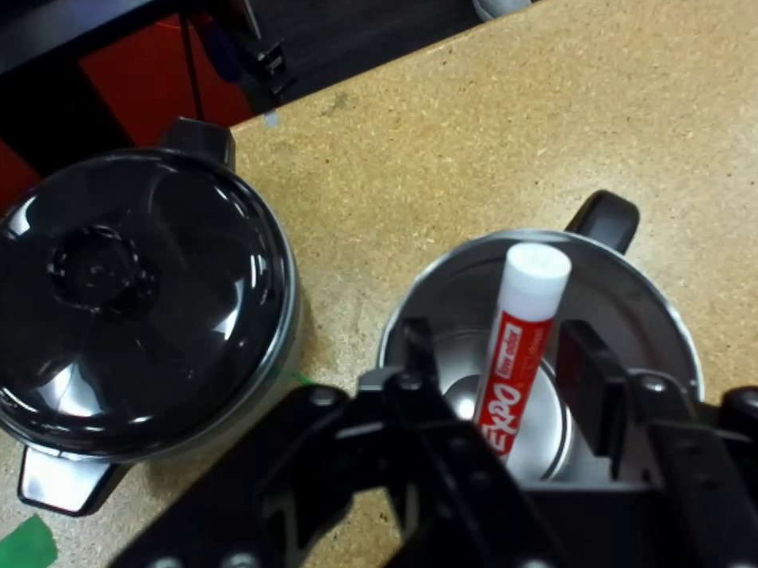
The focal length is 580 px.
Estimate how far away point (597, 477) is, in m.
0.21
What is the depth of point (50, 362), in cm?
19.0
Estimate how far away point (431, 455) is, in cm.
9.4
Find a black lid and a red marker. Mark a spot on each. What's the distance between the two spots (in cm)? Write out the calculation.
Black lid: at (126, 314), depth ≈ 19.5 cm
Red marker: at (514, 357), depth ≈ 17.7 cm
Offset in the image plane ≈ 12.7 cm
Depth offset = 19.5 − 17.7 = 1.8 cm
Total distance = √(offset in the image plane² + depth offset²) = √(12.7² + 1.8²) = 12.8 cm
